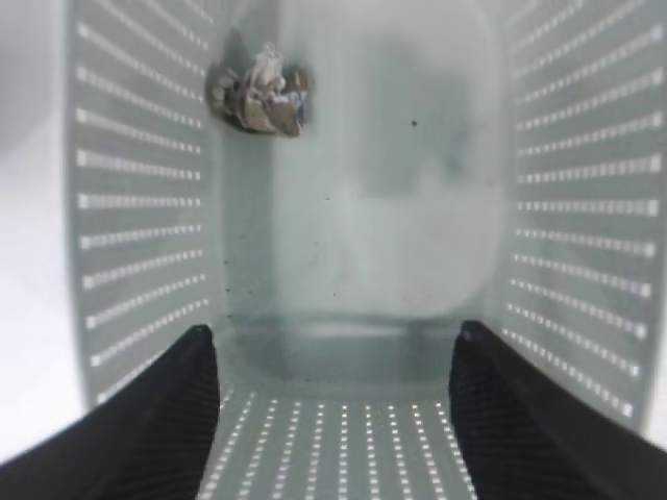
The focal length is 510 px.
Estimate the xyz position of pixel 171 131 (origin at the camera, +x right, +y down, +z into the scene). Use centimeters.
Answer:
(-6.2, -3.7, 19.5)

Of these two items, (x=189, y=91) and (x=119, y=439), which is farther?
(x=189, y=91)

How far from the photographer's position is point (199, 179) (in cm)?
21.4

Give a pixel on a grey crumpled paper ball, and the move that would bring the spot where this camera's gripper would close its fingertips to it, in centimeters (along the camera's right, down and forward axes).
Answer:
[258, 96], offset (-2.9, -7.8, 8.1)

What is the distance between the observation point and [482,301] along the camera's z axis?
0.222 metres

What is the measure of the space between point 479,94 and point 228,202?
11.6cm

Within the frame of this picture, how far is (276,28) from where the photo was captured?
0.217 meters

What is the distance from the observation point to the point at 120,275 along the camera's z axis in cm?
16.1

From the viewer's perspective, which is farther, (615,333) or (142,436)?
(615,333)

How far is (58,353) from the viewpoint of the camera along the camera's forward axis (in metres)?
0.231

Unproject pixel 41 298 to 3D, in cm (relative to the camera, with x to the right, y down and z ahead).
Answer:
(-13.1, 3.1, 23.0)

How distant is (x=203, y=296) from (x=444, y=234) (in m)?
0.106

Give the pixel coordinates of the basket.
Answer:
[146, 208]

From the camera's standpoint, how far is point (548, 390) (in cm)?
8.7

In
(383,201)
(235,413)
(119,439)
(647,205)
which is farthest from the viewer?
(383,201)

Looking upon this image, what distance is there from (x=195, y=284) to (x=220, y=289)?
0.57 inches

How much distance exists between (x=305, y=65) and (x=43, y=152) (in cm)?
12.2

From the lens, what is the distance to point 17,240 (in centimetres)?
22.9

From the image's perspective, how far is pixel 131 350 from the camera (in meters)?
0.163
